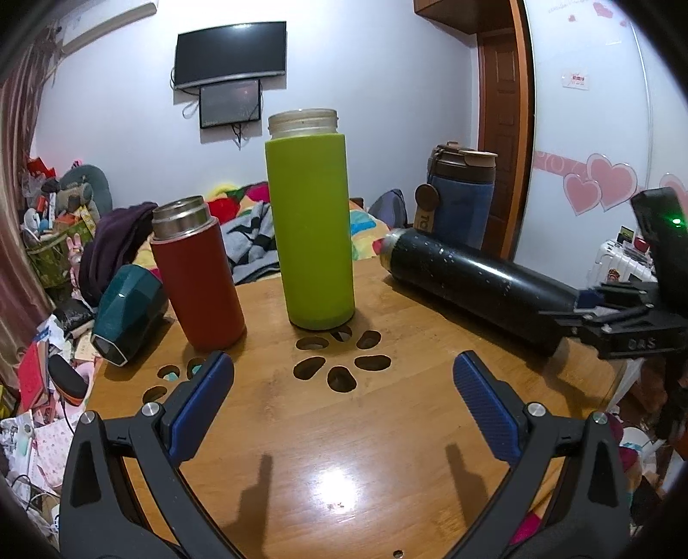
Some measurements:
Q1. Is pixel (295, 98) more than 4 ft from where the picture was taken?
A1. yes

Q2. Pixel (411, 146) vs pixel (278, 397): is the first one nearer the camera?
A2. no

Q3. For this photo, is pixel (273, 64) or pixel (427, 149) closer to the camera?
A3. pixel (273, 64)

